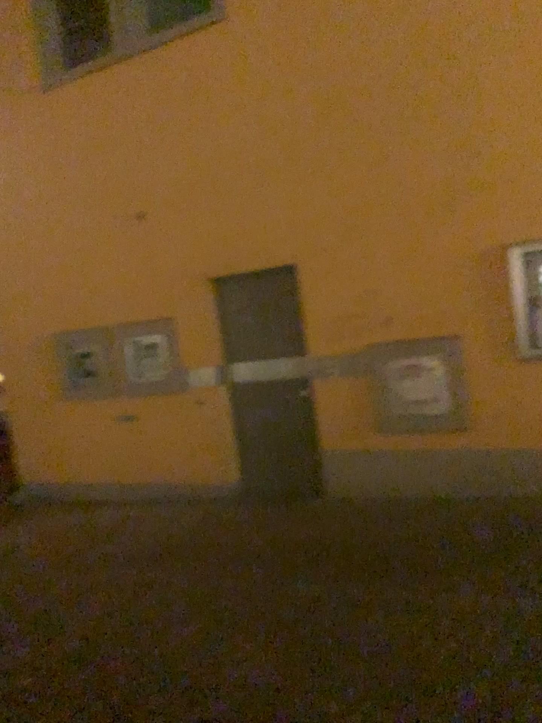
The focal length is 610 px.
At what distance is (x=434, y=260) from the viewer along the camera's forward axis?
454 cm

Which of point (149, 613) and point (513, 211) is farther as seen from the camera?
point (513, 211)

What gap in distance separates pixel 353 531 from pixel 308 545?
1.17 ft

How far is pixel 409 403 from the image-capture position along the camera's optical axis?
15.6 feet

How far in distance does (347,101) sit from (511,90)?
1188 mm

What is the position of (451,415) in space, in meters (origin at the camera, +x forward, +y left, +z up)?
(4.60, -1.37, -0.46)

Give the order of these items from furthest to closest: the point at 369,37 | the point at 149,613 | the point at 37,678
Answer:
the point at 369,37, the point at 149,613, the point at 37,678

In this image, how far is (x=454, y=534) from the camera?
13.1ft

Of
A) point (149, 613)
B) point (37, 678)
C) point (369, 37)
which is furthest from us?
point (369, 37)

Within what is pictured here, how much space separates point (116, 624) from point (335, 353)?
2589mm

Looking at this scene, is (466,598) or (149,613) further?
(149,613)

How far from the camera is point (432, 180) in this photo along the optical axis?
448cm

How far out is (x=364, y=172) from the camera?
470 centimetres

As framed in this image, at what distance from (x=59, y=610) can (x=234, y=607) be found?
3.78 ft

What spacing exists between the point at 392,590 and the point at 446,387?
68.7 inches

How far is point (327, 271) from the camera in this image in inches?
195

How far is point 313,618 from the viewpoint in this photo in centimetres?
318

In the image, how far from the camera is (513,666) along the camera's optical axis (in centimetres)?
255

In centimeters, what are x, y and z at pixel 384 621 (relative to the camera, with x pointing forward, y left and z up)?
(304, -57, -133)

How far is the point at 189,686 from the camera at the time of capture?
272 cm

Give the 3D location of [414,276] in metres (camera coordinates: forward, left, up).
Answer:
(4.62, -1.10, 0.58)

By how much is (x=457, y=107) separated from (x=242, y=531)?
351cm

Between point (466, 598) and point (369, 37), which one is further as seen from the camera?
point (369, 37)
